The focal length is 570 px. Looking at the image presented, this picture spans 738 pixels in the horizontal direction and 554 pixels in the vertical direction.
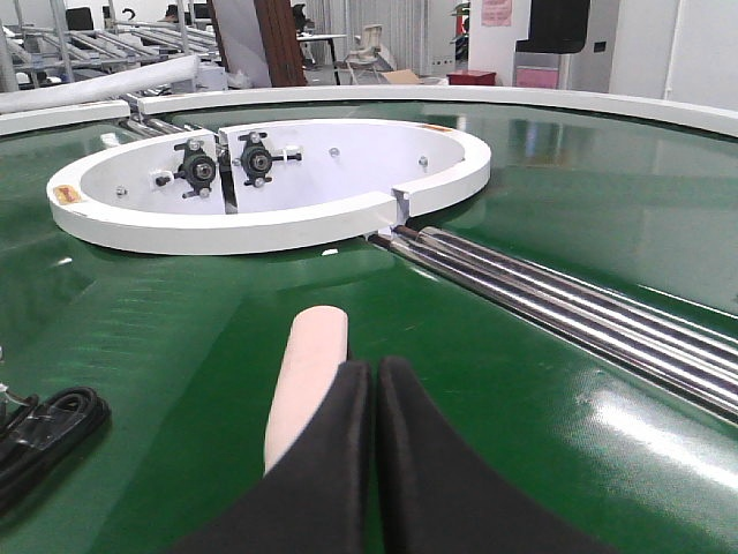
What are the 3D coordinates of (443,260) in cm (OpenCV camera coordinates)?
(7.9, 0.3, 60.7)

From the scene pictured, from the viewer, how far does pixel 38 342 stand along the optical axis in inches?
18.83

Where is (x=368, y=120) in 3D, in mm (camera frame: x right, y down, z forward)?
(-3, -274, 1143)

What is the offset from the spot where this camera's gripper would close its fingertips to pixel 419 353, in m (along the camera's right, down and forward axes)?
(0.038, 0.045, 0.323)

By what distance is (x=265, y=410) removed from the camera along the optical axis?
38.9 cm

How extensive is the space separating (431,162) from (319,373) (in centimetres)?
76.0

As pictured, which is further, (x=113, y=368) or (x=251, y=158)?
(x=251, y=158)

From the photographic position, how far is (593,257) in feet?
1.983

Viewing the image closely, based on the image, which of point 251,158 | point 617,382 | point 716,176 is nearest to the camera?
point 617,382

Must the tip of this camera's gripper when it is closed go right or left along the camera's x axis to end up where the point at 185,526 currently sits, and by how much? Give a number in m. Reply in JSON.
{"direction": "left", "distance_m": 0.098}

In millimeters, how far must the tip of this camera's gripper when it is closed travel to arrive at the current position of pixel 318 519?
57

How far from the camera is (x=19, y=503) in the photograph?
1.063ft

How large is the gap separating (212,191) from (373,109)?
2.049 ft

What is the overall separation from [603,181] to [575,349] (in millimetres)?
489

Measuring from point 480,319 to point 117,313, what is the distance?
325 mm

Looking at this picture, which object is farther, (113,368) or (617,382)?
(113,368)

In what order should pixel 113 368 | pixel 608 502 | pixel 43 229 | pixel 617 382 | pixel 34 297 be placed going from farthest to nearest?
pixel 43 229 → pixel 34 297 → pixel 113 368 → pixel 617 382 → pixel 608 502

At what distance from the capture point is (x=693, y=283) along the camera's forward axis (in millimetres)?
543

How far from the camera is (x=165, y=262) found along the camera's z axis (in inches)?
24.11

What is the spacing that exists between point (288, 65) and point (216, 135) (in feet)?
3.491

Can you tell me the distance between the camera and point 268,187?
115.4 cm

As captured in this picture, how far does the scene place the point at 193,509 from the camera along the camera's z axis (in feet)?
1.032

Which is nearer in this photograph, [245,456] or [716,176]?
[245,456]

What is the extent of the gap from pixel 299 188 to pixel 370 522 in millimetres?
923

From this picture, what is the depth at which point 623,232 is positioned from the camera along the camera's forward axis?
2.177ft

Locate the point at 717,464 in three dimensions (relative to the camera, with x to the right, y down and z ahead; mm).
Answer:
(198, 118, 327)

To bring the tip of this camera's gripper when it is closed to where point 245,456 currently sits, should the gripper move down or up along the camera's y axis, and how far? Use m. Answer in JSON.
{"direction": "down", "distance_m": 0.092}
